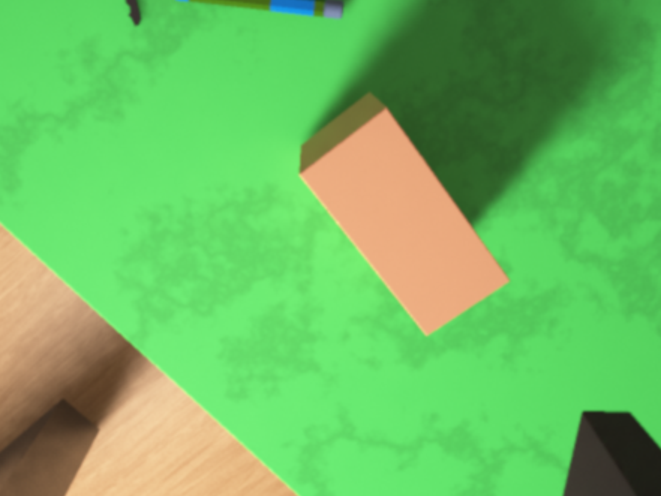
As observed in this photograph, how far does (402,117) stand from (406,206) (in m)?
0.089

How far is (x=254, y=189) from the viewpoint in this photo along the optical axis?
374 mm

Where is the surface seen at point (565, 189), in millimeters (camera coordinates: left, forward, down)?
(-147, 382, -37)

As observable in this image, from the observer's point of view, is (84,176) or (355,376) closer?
(84,176)

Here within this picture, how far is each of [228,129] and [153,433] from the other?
1.303 metres

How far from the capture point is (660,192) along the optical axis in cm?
38.5

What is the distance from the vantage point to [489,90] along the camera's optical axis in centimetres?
36.0

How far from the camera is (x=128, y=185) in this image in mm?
370

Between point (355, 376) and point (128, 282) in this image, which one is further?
point (355, 376)

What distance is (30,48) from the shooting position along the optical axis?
1.122 ft

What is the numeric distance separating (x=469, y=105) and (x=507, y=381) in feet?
0.637

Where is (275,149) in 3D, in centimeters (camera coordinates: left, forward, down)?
(3.4, 36.7, -6.0)

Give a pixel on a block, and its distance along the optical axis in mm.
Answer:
(399,215), 298 mm

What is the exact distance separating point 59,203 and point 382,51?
219 mm

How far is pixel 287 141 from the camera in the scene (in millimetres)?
365

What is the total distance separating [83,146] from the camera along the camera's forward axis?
361mm

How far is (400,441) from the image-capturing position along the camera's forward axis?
0.441m
